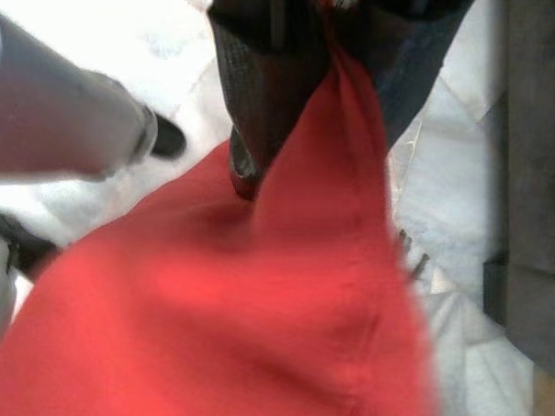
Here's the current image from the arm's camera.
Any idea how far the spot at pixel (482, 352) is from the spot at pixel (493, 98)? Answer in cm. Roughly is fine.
approximately 58 cm
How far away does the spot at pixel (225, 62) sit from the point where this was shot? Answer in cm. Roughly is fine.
approximately 6 cm
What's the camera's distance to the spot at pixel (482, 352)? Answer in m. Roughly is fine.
approximately 0.84 m
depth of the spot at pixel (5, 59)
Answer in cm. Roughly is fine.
approximately 15 cm
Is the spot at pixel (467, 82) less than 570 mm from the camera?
no
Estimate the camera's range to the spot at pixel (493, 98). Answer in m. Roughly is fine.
approximately 0.78 m
